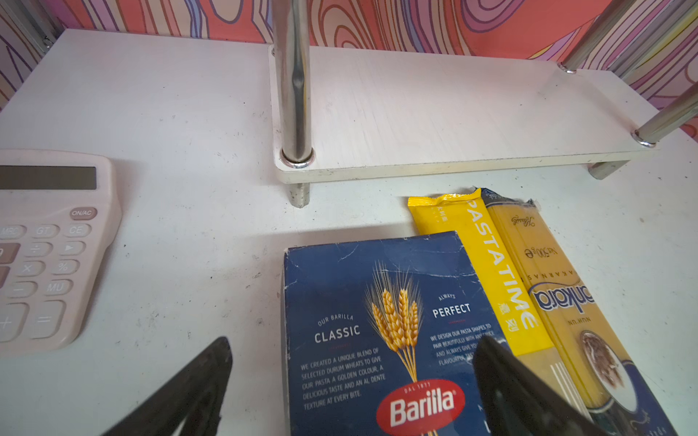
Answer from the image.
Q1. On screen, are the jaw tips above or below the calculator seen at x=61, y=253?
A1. below

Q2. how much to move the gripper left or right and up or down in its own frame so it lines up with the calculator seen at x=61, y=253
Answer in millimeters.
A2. 222 millimeters left, 23 millimeters down

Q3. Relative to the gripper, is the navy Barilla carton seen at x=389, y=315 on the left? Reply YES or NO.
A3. NO

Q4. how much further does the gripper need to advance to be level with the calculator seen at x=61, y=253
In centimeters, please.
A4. approx. 9.7 centimeters

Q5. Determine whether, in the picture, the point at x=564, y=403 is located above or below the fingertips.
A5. below

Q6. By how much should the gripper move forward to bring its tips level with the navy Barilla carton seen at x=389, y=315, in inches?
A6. approx. 2.1 inches

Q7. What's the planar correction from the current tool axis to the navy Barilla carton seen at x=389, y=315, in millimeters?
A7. 26 millimeters right, 38 millimeters down

